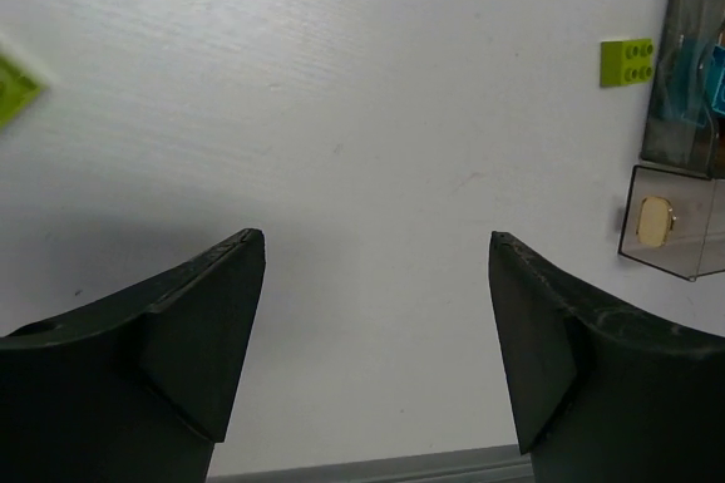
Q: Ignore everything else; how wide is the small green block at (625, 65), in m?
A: approx. 0.038 m
